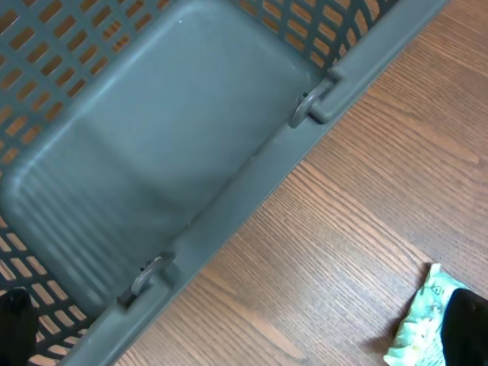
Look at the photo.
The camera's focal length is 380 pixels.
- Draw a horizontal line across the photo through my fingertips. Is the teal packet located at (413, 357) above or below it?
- In the photo, the teal packet located at (413, 357) is below the fingertips.
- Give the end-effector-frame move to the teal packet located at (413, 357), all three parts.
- The move is 17.7 centimetres right, 22.6 centimetres down and 16.6 centimetres forward.
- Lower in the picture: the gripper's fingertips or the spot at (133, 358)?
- In the picture, the spot at (133, 358) appears lower than the gripper's fingertips.
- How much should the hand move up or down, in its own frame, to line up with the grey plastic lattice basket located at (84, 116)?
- The gripper's vertical error to the grey plastic lattice basket located at (84, 116), expressed in its own frame, is 5.7 centimetres down.
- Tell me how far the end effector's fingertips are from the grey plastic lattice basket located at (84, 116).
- 40.2 centimetres away.
